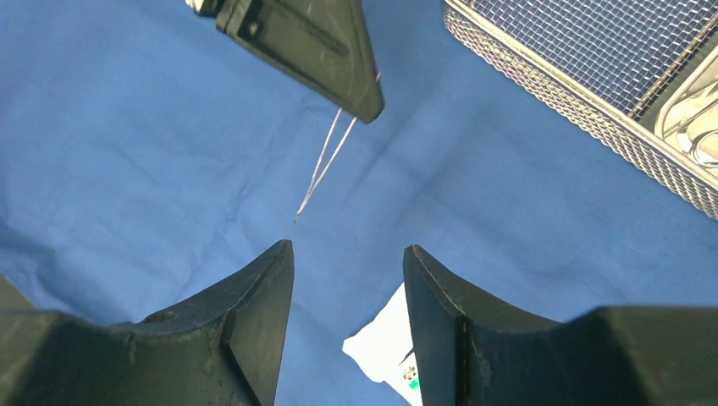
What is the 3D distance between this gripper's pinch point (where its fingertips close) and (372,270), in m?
0.178

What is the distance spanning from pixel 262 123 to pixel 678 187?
1.092 ft

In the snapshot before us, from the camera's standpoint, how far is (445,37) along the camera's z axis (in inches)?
11.97

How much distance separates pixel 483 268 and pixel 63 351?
0.304 meters

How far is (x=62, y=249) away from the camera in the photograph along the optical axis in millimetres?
381

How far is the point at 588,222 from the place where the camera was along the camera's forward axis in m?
0.289

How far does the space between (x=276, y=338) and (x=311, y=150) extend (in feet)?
0.765

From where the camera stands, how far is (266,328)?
101 mm

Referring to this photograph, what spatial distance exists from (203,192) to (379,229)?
0.172m

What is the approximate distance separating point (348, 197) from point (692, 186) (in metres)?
0.247

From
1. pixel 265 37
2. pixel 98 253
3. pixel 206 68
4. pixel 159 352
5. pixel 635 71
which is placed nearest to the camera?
pixel 159 352

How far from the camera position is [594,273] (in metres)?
0.289

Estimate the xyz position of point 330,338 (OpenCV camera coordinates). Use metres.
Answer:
(-0.022, 0.119, 0.331)

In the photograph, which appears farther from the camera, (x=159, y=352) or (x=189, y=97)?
(x=189, y=97)

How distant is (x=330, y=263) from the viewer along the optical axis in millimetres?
329

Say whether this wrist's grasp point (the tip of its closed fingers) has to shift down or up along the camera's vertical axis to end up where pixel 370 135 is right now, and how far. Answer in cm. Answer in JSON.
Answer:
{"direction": "up", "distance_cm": 8.0}

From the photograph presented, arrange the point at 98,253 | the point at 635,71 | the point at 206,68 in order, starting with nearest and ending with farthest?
the point at 635,71
the point at 206,68
the point at 98,253

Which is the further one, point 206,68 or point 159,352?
point 206,68

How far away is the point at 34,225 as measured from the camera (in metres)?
0.387

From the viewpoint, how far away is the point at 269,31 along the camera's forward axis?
0.172m

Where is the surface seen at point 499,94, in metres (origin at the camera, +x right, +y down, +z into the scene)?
(0.119, -0.093, 0.298)

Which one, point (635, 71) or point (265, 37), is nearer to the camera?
point (265, 37)

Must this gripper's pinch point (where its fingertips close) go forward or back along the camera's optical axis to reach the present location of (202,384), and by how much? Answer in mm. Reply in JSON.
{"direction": "back", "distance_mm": 89}

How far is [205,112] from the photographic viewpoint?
1.135ft

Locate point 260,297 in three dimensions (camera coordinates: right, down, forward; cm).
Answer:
(-2.4, 2.3, 9.4)

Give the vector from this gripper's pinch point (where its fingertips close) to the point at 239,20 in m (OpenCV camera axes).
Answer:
(-0.047, -0.100, 0.009)

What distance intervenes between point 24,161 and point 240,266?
269mm
